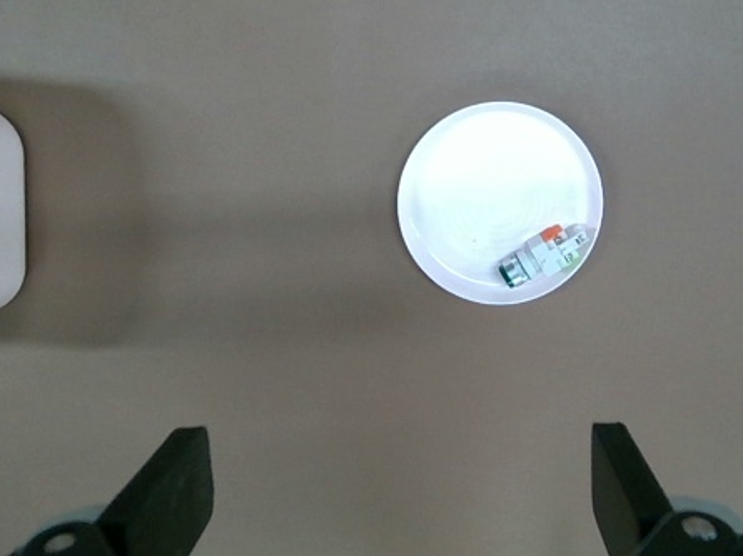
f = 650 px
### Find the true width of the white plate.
18 cm.

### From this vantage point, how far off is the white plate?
59 cm.

